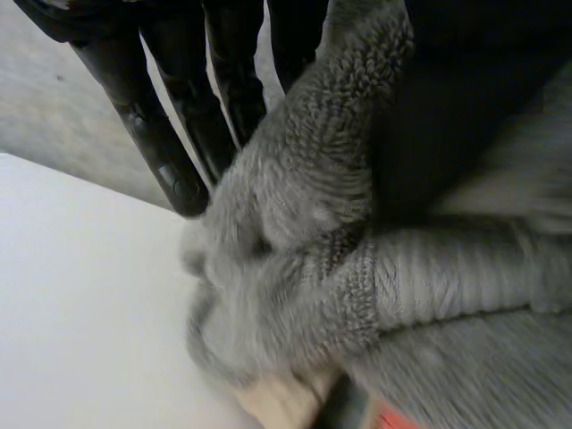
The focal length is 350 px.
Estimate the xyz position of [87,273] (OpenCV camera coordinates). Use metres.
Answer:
(-0.233, 0.066, 0.407)

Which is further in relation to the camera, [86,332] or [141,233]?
[141,233]

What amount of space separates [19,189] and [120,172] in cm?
12.1

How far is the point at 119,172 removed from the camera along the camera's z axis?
0.487 meters

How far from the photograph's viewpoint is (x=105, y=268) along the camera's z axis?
41.5cm

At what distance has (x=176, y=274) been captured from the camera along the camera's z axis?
16.92 inches

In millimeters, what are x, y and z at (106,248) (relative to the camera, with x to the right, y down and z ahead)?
(-221, 37, 428)

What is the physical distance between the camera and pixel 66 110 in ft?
1.530

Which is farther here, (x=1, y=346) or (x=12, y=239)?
(x=12, y=239)

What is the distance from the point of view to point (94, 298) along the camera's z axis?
1.294ft

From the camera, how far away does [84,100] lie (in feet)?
1.516

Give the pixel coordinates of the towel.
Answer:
[295,269]

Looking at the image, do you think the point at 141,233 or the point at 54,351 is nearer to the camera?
the point at 54,351

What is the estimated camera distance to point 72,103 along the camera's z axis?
1.521 ft

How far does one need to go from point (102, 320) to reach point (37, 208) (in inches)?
6.81

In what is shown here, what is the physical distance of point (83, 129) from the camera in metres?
0.472

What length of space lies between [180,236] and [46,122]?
0.242 meters

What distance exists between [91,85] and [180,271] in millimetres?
272
